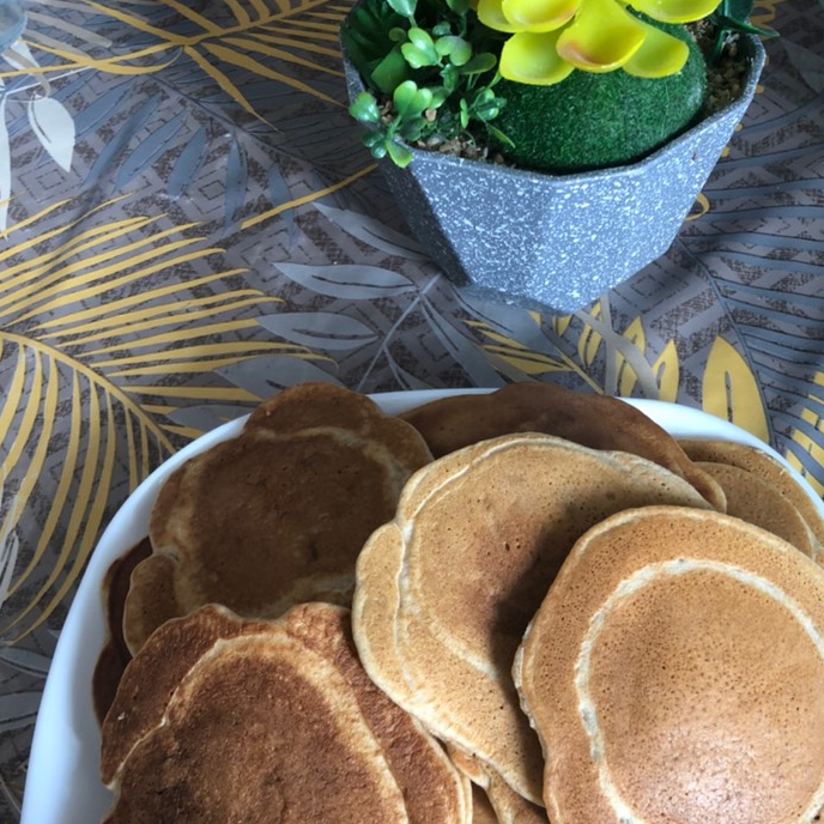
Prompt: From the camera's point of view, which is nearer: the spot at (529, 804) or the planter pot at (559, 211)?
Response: the spot at (529, 804)

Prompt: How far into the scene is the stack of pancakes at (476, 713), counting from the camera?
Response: 33.9 centimetres

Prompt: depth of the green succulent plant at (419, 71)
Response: 40.2 centimetres

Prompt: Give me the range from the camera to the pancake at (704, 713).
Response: 33.4 centimetres

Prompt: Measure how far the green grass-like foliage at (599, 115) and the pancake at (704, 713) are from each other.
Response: 17.8 centimetres

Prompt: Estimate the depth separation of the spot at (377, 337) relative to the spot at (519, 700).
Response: 14.7 centimetres

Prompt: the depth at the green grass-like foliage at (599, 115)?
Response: 39.1 centimetres

